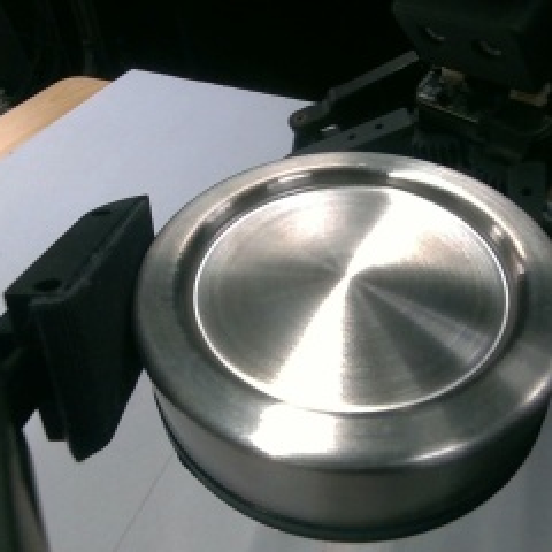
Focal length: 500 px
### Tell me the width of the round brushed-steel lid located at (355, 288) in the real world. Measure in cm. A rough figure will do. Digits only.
7

